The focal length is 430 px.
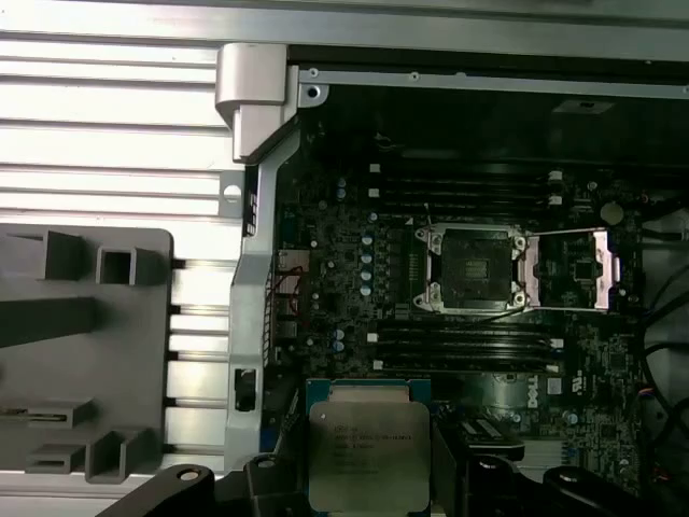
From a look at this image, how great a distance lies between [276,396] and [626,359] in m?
0.292

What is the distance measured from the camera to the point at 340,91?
0.705 feet

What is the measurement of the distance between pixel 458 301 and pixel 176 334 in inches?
9.55

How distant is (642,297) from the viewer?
0.355m

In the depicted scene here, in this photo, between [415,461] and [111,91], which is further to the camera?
[111,91]

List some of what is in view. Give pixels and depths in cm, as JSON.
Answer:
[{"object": "cpu", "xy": [368, 453], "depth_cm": 14.9}, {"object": "socket", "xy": [474, 268], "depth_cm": 35.4}]

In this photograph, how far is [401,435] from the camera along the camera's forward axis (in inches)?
5.88

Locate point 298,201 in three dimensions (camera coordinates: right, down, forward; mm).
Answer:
(-37, -52, 357)

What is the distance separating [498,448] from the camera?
27.8cm

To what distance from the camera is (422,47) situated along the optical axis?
383mm

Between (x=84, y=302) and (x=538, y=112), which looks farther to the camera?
(x=84, y=302)

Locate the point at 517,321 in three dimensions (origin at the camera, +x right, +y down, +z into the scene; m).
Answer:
(0.145, 0.047, 0.354)

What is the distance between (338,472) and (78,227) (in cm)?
33.6

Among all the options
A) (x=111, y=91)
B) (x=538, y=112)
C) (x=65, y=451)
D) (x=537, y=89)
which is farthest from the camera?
(x=111, y=91)

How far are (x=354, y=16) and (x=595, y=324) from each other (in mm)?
342

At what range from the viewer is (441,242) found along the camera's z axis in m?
0.354

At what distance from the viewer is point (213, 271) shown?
37.2cm

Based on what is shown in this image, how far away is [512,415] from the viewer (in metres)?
0.349
